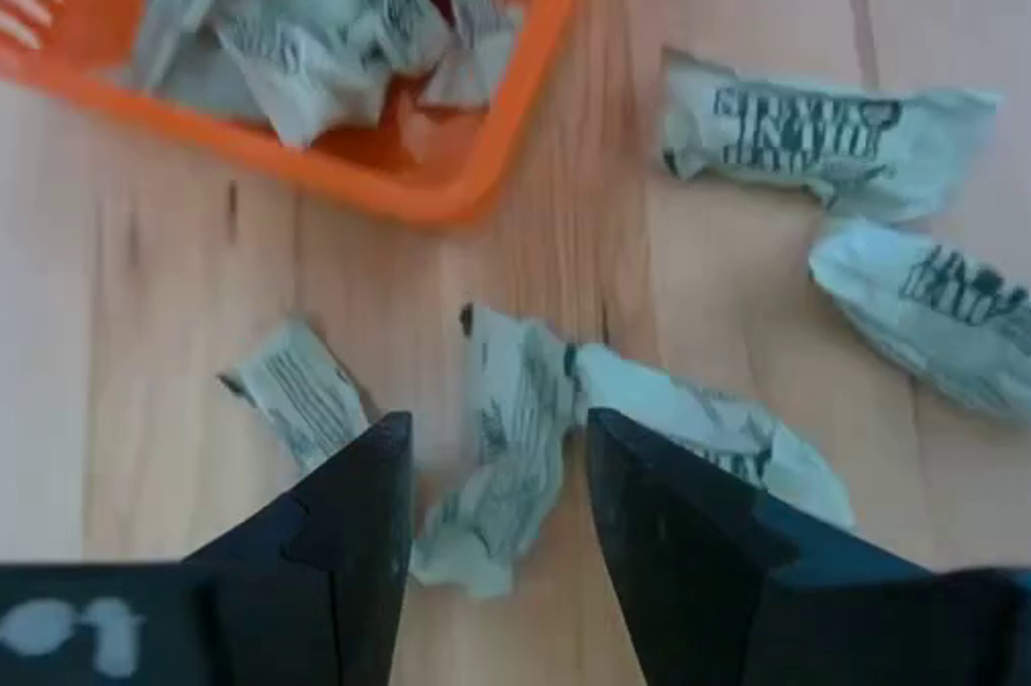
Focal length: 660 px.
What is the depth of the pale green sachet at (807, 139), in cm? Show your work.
True size ≈ 5.5 cm
Edge pixels: (663, 119), (970, 162)
Apparent size = √((970 − 663)² + (162 − 119)²) = 310 px
Distance from the camera = focal length × true size ÷ apparent size = 660 × 5.5 ÷ 310 = 11.7 cm
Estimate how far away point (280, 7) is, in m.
0.141
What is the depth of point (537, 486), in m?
0.121
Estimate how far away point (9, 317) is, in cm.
16.5
